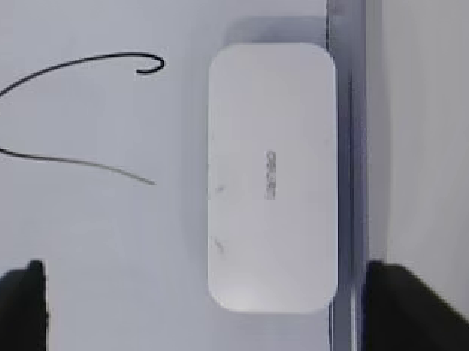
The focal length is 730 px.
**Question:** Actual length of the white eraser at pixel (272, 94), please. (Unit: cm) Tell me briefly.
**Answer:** 12.9cm end to end.

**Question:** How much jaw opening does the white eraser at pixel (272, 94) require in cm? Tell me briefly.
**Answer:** About 6.0cm, judging by the image.

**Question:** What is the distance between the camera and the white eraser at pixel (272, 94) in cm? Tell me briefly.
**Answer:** 35.1cm from the camera.

